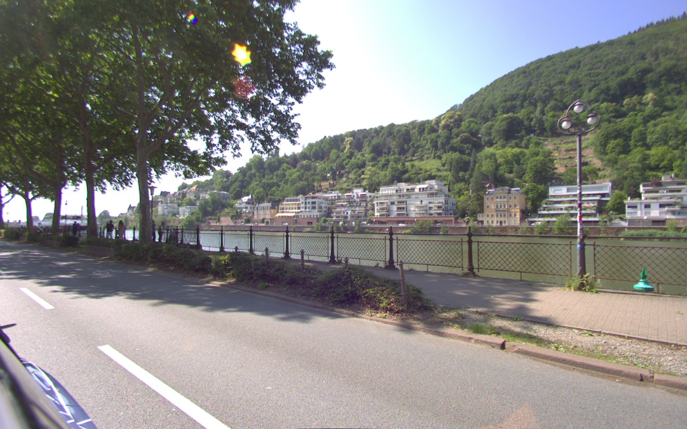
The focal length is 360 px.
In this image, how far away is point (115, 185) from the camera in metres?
40.0

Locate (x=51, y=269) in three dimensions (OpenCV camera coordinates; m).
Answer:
(-9.79, 1.85, 12.20)

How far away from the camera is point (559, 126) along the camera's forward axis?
7724mm

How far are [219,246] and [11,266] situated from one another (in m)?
7.61

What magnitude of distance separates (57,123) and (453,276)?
33095 millimetres

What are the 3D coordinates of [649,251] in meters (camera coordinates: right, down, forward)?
(6.17, 0.74, 7.09)

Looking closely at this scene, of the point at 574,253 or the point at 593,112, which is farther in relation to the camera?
the point at 574,253

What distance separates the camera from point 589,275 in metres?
7.48

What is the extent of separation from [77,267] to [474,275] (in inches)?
529

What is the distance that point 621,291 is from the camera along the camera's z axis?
7145 mm

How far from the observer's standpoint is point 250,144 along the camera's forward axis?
23515mm

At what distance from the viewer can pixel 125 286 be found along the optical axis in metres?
8.82

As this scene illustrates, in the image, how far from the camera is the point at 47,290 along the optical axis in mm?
8110

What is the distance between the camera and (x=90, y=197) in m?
25.8

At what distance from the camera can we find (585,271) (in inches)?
289

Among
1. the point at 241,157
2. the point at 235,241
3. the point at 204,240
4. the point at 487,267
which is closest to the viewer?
the point at 487,267

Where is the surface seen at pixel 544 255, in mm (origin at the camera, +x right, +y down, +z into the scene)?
(4796, 958, 8309)

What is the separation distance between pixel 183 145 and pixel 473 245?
2714cm

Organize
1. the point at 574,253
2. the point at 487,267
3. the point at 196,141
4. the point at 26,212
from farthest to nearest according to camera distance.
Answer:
1. the point at 26,212
2. the point at 196,141
3. the point at 487,267
4. the point at 574,253

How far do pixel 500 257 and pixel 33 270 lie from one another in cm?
1442

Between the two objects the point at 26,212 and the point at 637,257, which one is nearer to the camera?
the point at 637,257

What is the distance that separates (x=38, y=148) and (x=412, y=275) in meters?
41.0
